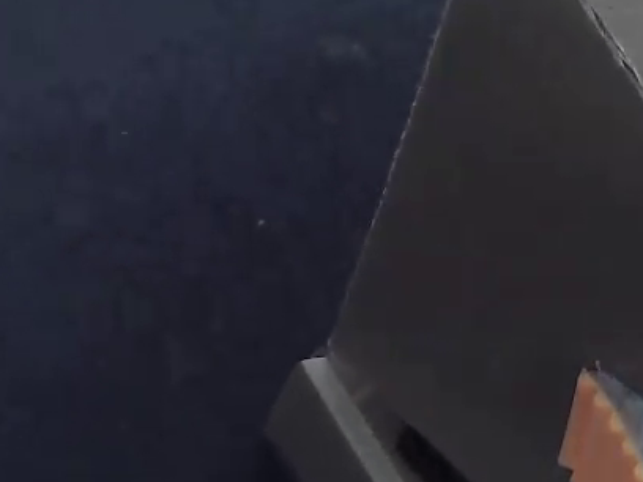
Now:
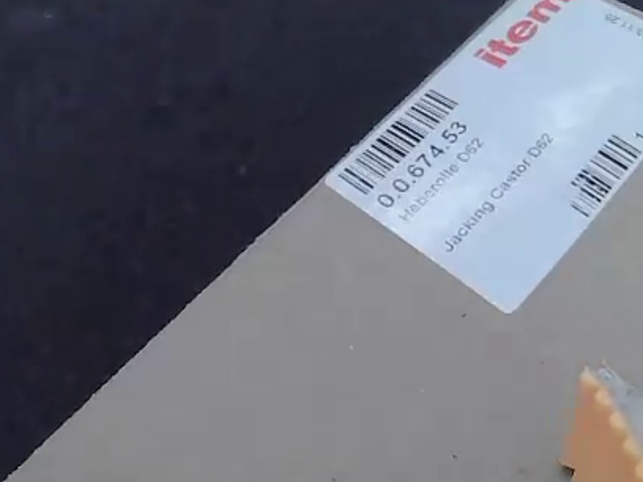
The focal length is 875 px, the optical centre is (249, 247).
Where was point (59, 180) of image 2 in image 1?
[348, 186]
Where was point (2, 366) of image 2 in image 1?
[272, 324]
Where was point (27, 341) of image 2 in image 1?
[299, 308]
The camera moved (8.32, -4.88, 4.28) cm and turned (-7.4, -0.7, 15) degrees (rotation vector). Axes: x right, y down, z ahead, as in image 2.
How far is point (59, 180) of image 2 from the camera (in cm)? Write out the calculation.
In image 1: (348, 186)
Lens distortion: small
With the camera's turn undone = (348, 186) rotated by (7.4, 0.7, -15) degrees = (326, 46)
Shift in x = 326 − 59 = 267 px
Pixels from centre = 326 − 249 = 77 px
Depth = (focal length × move right − pixels from centre × move ahead) ÷ shift = (875 × 8.32 − 77 × 4.28) ÷ 267 = (7280 − 329.56) ÷ 267 = 6950.44 ÷ 267 = 26.0 cm
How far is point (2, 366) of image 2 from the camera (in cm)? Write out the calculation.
In image 1: (272, 324)
Lens distortion: too large to triangulate
Depth by eye ≈ 23.9 cm
